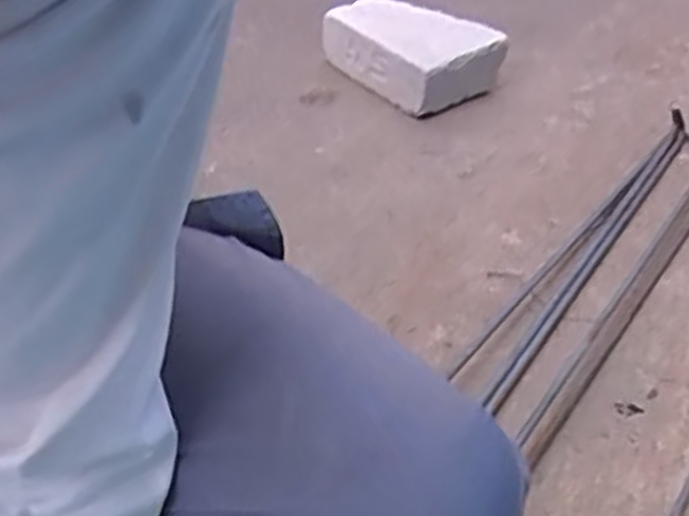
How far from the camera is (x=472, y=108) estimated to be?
112.3 cm

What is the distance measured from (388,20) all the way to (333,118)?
164 millimetres

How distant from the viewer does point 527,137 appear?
108.3cm

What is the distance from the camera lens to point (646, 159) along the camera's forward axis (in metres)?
1.05

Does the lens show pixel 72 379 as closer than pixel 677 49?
Yes

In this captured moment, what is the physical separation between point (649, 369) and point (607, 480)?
0.14m

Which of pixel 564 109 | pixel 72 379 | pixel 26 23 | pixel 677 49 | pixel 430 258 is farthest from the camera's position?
pixel 677 49

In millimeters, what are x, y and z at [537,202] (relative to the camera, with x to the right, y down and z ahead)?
(230, -67, 990)

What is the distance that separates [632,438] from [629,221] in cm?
32.0

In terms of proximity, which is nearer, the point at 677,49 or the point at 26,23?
the point at 26,23

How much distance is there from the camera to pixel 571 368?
75.7 cm

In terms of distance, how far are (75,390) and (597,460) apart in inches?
20.84

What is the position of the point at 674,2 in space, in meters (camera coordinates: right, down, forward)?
(0.580, -0.449, 1.463)

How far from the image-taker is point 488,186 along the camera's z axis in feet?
3.29

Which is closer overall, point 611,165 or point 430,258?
point 430,258

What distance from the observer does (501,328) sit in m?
0.81

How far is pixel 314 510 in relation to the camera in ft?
1.05

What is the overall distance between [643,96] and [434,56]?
1.086 feet

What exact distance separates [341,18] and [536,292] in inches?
19.46

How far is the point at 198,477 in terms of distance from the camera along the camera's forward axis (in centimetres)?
33.5

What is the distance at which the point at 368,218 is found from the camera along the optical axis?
941 mm

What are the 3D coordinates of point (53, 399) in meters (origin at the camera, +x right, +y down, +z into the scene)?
(-0.100, 0.049, 0.283)

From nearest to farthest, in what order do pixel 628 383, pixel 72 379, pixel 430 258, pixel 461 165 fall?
pixel 72 379, pixel 628 383, pixel 430 258, pixel 461 165
